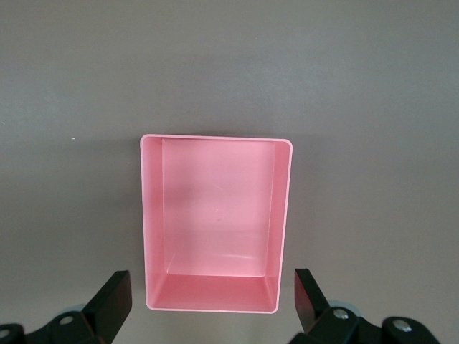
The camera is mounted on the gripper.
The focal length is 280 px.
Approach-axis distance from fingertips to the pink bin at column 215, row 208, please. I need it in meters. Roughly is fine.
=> 0.40
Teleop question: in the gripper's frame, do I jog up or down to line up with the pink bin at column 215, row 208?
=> down
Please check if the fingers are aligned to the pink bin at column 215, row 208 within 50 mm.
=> No.
